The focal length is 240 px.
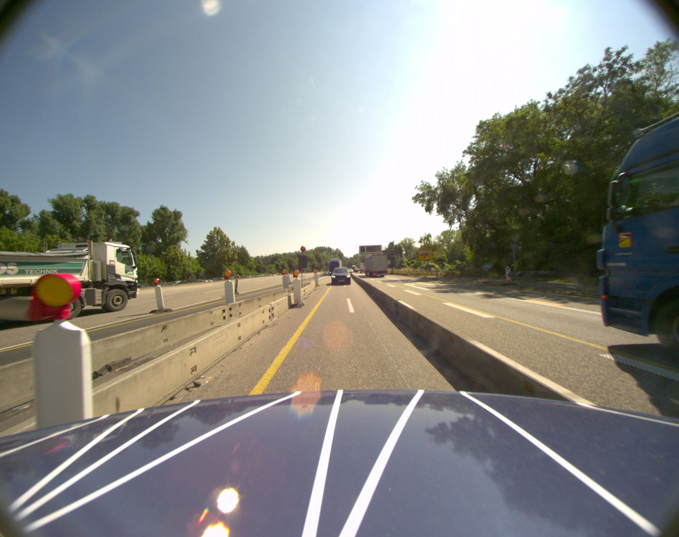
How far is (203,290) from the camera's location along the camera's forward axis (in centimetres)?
2376

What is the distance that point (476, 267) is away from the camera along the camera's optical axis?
32426 millimetres

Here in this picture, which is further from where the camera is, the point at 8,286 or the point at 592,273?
the point at 592,273

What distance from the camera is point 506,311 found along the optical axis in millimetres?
8466

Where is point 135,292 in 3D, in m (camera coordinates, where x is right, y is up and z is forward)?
(-10.60, -1.09, 12.34)

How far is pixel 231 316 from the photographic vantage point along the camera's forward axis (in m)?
7.35

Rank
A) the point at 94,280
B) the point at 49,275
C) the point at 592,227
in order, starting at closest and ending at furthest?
the point at 49,275
the point at 94,280
the point at 592,227

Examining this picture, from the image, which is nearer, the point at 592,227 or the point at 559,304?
the point at 559,304

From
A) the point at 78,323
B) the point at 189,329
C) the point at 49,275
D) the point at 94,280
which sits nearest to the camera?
the point at 189,329

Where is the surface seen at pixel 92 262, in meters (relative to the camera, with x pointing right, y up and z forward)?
(-11.26, 0.37, 10.79)

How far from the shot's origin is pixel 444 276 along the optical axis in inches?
1303

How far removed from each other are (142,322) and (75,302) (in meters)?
3.14

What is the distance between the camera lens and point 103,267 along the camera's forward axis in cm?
1091

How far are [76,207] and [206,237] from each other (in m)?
29.5

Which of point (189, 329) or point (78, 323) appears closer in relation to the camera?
point (189, 329)

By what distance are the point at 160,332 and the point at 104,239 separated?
75.0 metres

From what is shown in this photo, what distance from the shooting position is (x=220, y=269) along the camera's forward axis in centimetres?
5799

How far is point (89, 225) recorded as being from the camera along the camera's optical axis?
56105mm

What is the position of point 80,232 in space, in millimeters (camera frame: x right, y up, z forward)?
(-60138, 8801, 55165)

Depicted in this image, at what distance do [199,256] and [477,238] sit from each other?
5548cm

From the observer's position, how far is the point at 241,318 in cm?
780

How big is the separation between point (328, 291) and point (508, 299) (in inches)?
423

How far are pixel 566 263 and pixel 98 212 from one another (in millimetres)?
87332
